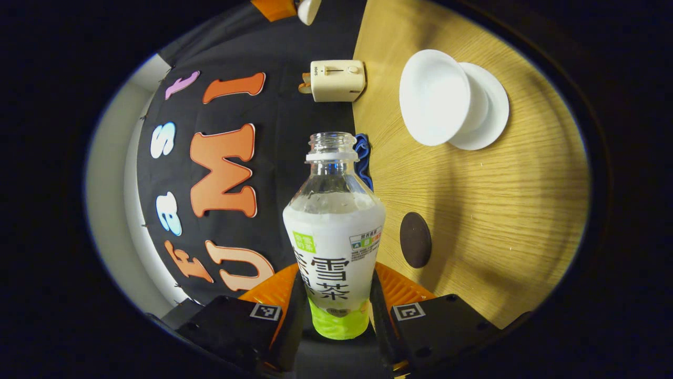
[INFO] dist the surface at (346, 182) to the dark round coaster located at (415, 239): 200 millimetres.
[INFO] dist the surface at (296, 162) to the surface at (259, 126): 207 millimetres.
[INFO] dist the surface at (436, 281) to the surface at (220, 224): 659 millimetres.
[INFO] dist the surface at (298, 135) to the surface at (250, 163): 196 millimetres.
[INFO] distance from camera to the surface at (436, 281): 155 millimetres.
[INFO] the dark round coaster located at (415, 239) camera range: 226 millimetres.
[INFO] the surface at (220, 224) camera range: 509 millimetres.
[INFO] the surface at (250, 163) camera distance: 504 millimetres.
